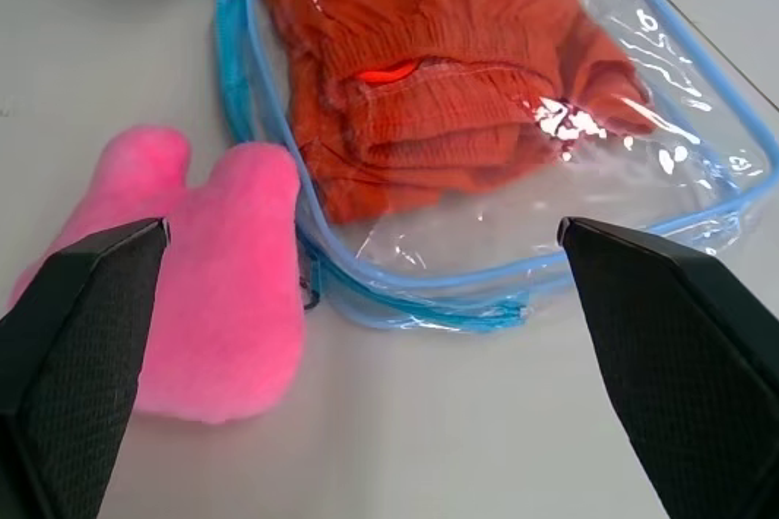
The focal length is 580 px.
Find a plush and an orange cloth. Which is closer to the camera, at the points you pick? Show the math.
Plush: at (222, 355), depth ≈ 16.4 cm
Orange cloth: at (427, 18), depth ≈ 25.8 cm
Compare the depths: 16.4 < 25.8
Closer: plush
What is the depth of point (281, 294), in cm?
17.3
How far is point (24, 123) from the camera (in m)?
0.268
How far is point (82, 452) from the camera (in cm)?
6.5
